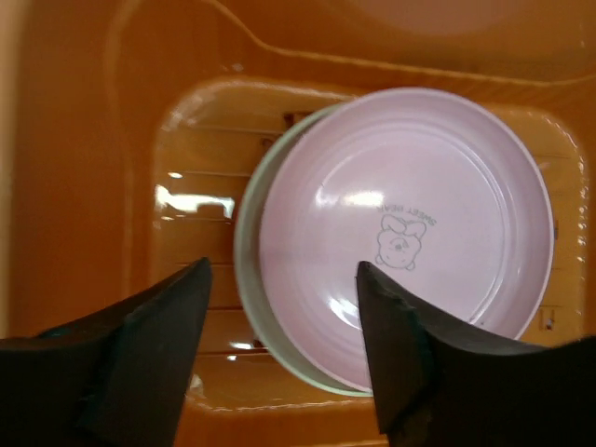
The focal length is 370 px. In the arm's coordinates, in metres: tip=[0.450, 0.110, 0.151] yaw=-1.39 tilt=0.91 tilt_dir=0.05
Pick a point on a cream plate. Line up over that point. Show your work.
Cream plate: pixel (247, 252)
Going straight down, the gripper lands at: (269, 259)
Error right in the image ≈ -0.012 m
Error up in the image ≈ 0.004 m
Image right, in the arm's axes = (cos(yaw), sin(yaw)) = (cos(-1.39), sin(-1.39)) = (0.180, -0.984)
Image up, in the arm's axes = (-sin(yaw), cos(yaw)) = (0.984, 0.180)
Move = error right * image right + error up * image up = -0.012 * (0.180, -0.984) + 0.004 * (0.984, 0.180) = (0.002, 0.013) m
Goal = tip + move = (0.450, 0.110) + (0.002, 0.013) = (0.452, 0.123) m
Distance to move = sqrt(0.002^2 + 0.013^2) = 0.013 m
Lined up to begin with (within 0.02 m)? 0.013 < 0.02, so yes
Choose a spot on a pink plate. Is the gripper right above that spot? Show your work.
Pink plate: pixel (410, 234)
Going straight down, the gripper lands at: (269, 259)
Error right in the image ≈ 0.088 m
Error up in the image ≈ 0.015 m
Image right, in the arm's axes = (cos(yaw), sin(yaw)) = (cos(-1.39), sin(-1.39)) = (0.180, -0.984)
Image up, in the arm's axes = (-sin(yaw), cos(yaw)) = (0.984, 0.180)
Move = error right * image right + error up * image up = 0.088 * (0.180, -0.984) + 0.015 * (0.984, 0.180) = (0.031, -0.084) m
Goal = tip + move = (0.450, 0.110) + (0.031, -0.084) = (0.481, 0.026) m
Distance to move = sqrt(0.031^2 + (-0.084)^2) = 0.090 m
Lined up (within 0.02 m)? 0.090 >= 0.02, so no
